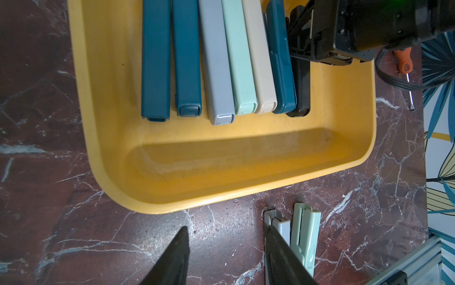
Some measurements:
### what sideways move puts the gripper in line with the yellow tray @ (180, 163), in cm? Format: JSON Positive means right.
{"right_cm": -5.7}

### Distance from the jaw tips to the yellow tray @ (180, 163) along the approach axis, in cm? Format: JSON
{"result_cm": 10.4}

